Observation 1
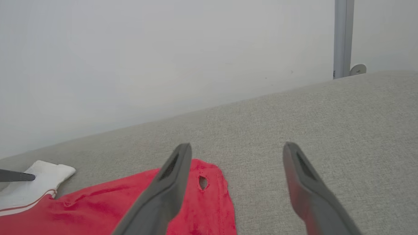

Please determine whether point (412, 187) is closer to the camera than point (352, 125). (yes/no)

Yes

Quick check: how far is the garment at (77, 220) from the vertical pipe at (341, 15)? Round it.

Around 63cm, point to point.

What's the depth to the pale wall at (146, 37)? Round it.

Depth: 52cm.

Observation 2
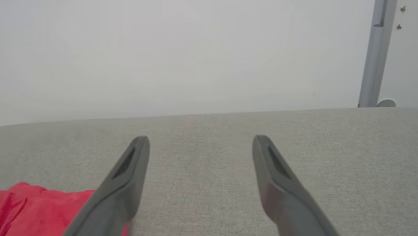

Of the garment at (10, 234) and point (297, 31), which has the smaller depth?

It's the garment at (10, 234).

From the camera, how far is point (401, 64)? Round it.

It's roughly 61cm from the lens.

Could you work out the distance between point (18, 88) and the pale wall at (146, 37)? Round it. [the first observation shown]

~37cm

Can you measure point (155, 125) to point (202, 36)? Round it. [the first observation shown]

They're about 23cm apart.

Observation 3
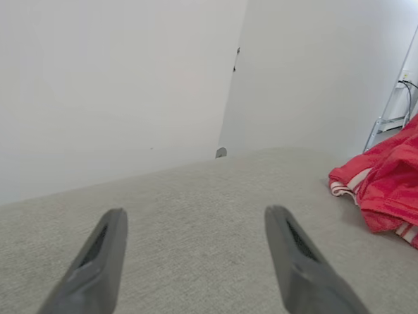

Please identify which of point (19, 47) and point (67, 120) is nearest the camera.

It's point (19, 47).

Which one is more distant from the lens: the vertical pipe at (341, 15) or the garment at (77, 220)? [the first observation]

Probably the vertical pipe.

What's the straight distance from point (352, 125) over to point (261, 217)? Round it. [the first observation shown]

The distance is about 17cm.

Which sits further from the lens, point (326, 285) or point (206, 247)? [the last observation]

It's point (206, 247).

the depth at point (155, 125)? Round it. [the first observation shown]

It's roughly 44cm from the lens.

